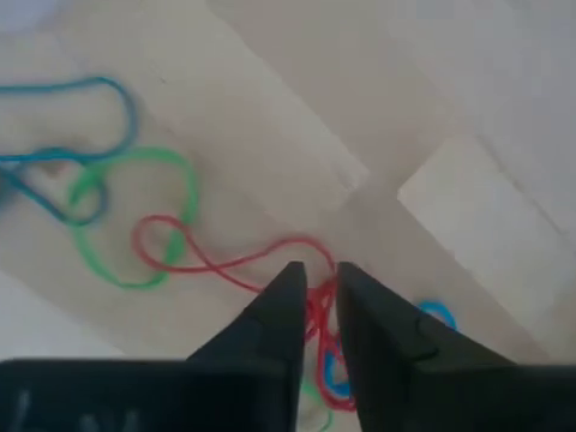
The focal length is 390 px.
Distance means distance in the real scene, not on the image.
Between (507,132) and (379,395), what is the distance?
0.156 metres

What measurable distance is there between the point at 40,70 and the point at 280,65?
9.3 cm

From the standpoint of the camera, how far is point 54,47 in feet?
0.472

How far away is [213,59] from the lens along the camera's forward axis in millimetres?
154

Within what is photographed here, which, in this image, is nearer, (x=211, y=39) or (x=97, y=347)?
(x=211, y=39)

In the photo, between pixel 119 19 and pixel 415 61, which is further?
pixel 415 61

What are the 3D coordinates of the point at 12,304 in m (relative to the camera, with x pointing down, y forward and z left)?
(0.039, 0.167, 0.122)

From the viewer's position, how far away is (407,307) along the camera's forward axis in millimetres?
74

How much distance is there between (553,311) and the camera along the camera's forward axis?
21.2 cm

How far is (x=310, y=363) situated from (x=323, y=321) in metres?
0.024

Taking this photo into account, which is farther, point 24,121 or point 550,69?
point 550,69

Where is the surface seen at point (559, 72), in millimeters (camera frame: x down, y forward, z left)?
(-65, 177, -123)

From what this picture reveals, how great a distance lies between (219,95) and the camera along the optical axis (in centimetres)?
15.8

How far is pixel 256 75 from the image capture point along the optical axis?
158 mm

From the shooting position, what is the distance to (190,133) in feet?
0.524

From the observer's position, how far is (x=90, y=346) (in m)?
0.177

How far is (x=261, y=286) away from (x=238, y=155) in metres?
0.062

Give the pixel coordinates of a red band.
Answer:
[257,262]
